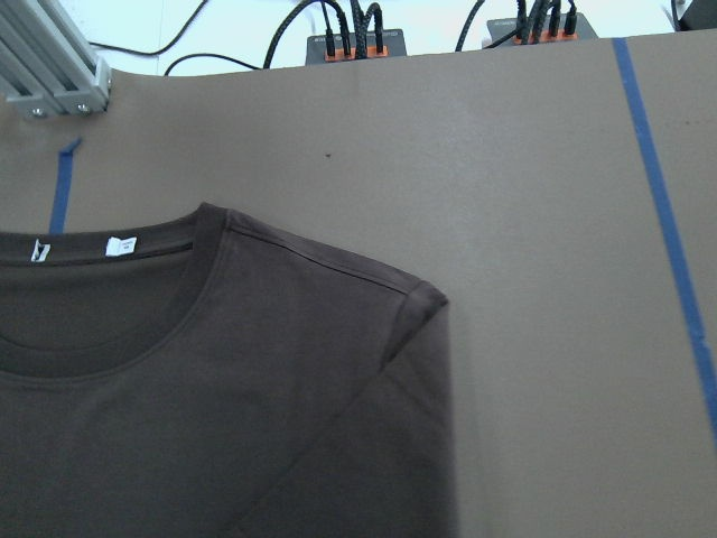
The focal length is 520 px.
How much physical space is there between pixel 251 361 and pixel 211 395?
30 mm

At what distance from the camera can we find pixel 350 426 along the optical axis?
29.8cm

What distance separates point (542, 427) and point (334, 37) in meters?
0.375

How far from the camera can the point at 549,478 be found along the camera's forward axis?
0.931ft

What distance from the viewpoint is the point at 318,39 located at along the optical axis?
0.501 meters

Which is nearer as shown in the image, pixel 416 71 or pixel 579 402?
pixel 579 402

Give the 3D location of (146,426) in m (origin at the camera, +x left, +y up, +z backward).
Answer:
(0.125, -0.093, -0.304)

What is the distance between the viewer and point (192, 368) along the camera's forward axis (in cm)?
31.4

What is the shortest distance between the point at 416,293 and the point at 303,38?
324mm

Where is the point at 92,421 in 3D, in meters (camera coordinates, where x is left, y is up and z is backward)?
(0.158, -0.091, -0.306)

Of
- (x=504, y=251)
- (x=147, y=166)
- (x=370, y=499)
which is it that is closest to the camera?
(x=370, y=499)

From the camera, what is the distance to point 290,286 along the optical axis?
1.078 ft

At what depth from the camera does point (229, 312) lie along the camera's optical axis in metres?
0.325

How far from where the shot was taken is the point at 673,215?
1.089 feet

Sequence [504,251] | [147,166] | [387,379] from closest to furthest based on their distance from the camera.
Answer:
1. [387,379]
2. [504,251]
3. [147,166]

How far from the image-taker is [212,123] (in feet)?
1.224

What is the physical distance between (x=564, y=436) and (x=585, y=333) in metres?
0.062

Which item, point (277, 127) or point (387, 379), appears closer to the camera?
point (387, 379)

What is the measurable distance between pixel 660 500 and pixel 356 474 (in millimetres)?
164

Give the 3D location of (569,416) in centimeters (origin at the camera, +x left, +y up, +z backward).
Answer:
(-11.9, -8.5, -29.4)

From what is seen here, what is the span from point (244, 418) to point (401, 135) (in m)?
0.214

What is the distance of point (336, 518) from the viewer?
28.2 centimetres
